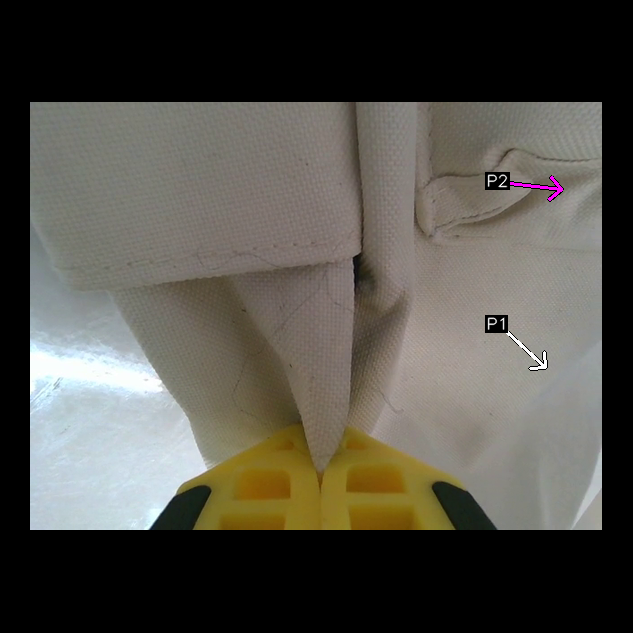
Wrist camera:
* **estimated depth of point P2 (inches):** 3.7
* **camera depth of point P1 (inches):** 5.2
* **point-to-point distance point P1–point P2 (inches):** 2.8
